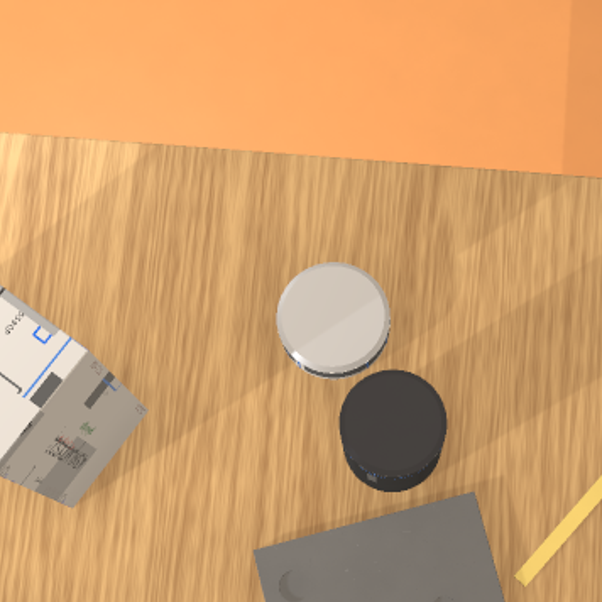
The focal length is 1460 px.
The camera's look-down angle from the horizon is 76 deg.
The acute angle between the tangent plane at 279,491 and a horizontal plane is 0 deg.
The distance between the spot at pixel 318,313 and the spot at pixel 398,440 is 142 mm.
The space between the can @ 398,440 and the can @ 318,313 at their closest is 22 mm.
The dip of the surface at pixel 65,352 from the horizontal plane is 0 deg.
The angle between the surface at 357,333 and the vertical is 90 deg.
